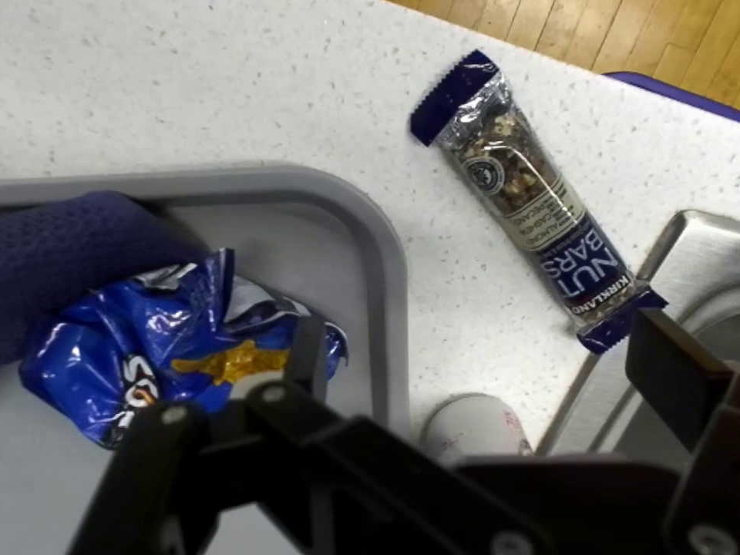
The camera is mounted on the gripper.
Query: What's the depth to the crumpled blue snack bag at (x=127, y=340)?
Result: Around 24.8 cm
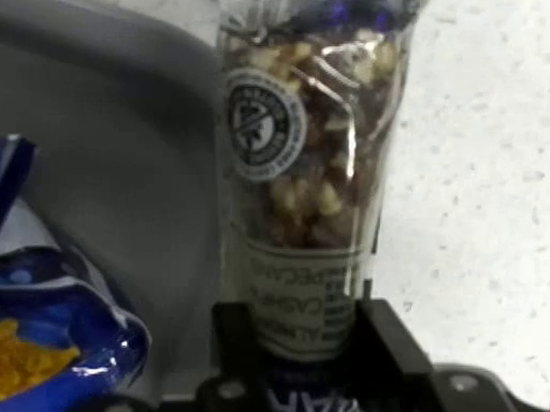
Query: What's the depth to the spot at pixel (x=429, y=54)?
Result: Around 21.3 cm
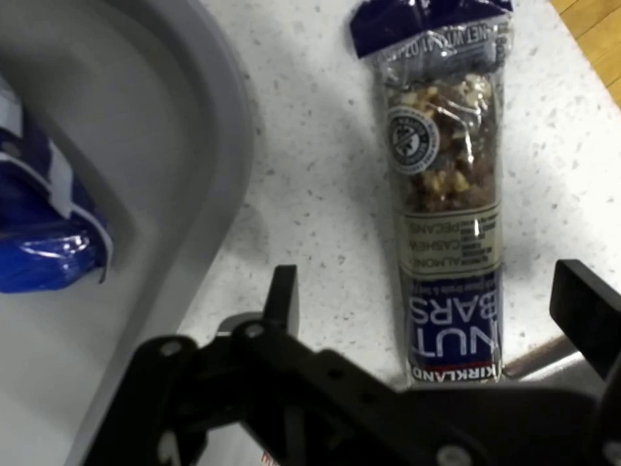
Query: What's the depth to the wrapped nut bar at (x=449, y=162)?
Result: Around 13.8 cm
